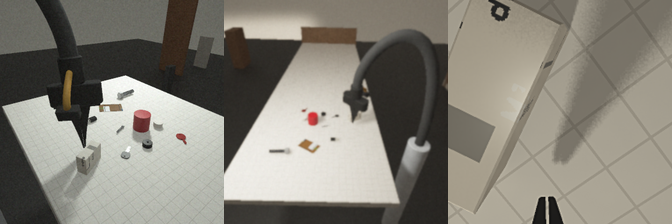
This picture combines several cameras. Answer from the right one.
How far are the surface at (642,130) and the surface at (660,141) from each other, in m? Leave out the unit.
0.009
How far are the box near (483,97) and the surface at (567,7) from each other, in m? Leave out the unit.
0.060
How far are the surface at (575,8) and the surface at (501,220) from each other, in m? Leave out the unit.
0.099
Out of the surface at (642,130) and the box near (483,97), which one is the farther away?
surface at (642,130)
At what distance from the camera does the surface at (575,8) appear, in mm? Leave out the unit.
135
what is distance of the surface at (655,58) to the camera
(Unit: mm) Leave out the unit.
137
